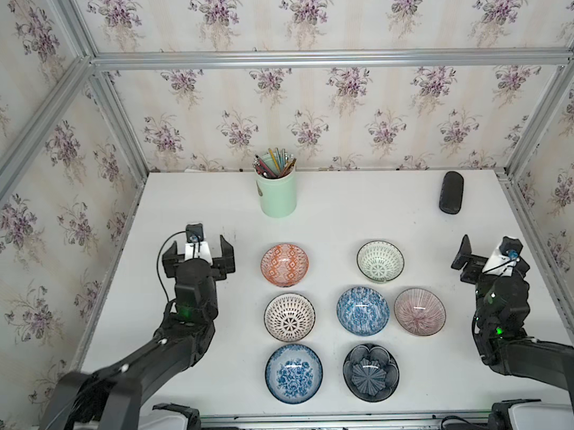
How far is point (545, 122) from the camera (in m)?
1.104
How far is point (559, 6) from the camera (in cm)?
90.2
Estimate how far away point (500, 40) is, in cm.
96.5
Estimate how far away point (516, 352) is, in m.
0.623
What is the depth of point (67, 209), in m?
0.910
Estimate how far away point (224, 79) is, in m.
1.050
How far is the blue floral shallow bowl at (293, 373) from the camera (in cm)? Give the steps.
Edge pixels: (272, 394), (314, 352)
Real size ≈ 11.9 cm
Size in pixels = sqrt((314 - 272)^2 + (394 - 352)^2) = 59 px
Focal length ≈ 390 px
Depth = focal length * real size / size in pixels = 390 * 11.9 / 59 = 78.7 cm
